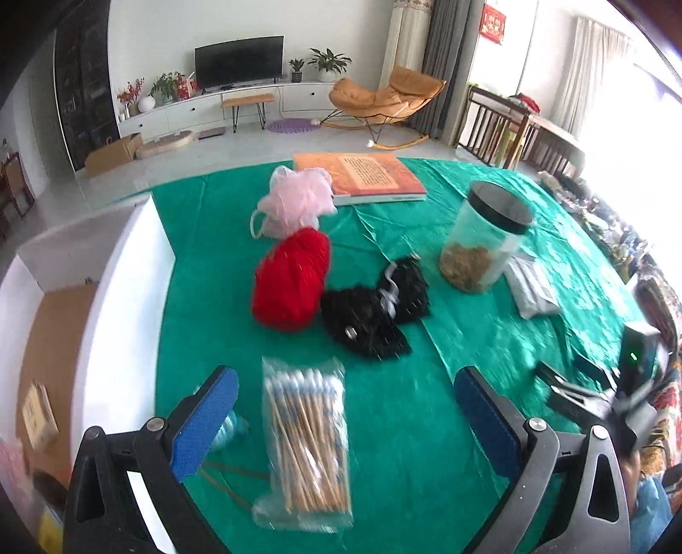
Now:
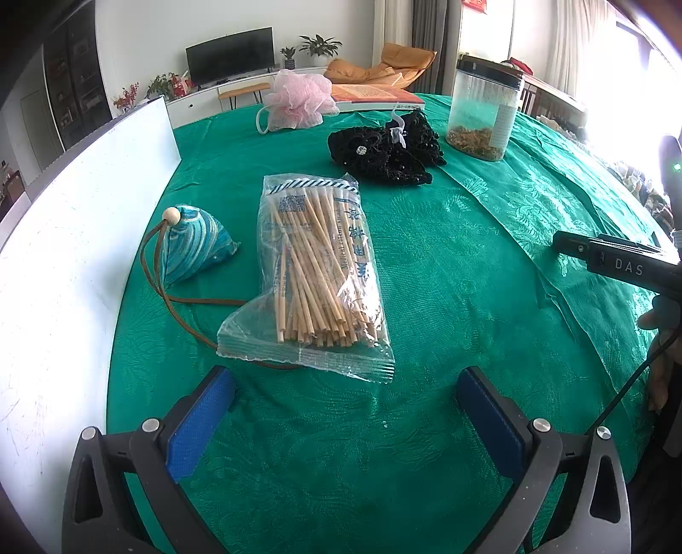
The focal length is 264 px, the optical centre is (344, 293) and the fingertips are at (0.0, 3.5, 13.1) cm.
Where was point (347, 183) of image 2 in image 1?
[334, 380]
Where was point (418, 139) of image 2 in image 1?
[408, 303]
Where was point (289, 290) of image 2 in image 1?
[292, 482]
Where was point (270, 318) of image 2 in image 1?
[281, 499]
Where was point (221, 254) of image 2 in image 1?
[238, 438]
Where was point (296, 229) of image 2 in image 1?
[294, 435]
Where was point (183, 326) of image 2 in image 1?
[219, 487]
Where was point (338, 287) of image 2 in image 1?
[322, 481]
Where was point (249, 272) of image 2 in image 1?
[259, 449]
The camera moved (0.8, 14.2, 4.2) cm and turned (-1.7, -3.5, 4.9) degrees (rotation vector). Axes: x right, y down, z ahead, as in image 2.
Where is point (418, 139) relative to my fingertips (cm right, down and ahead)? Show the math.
Same point in image 1: (408, 303)
Lens distortion: too large to triangulate
Depth ~ 21.4 cm
Right of the camera ~ 7.1 cm
Down from the camera ~ -14.7 cm
From the fingertips = (right, down, depth) - fingertips = (7.1, -14.7, 21.4) - (0.0, 3.5, 13.1) = (7.1, -18.2, 8.3) cm
If I closed now, would that point be between the fingertips? no
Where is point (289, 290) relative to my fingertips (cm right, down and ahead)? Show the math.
Same point in image 1: (292, 482)
Lens distortion: too large to triangulate
Depth ~ 12.1 cm
Right of the camera = (x - centre x) * depth / focal length = (289 - 344) * 12.1 / 264 = -2.5 cm
Down from the camera = (y - centre y) * depth / focal length = (290 - 293) * 12.1 / 264 = -0.1 cm
From the fingertips = (right, down, depth) - fingertips = (-2.5, -0.1, 12.1) - (0.0, 3.5, 13.1) = (-2.5, -3.6, -1.0) cm
If I closed now, would that point be between the fingertips? no
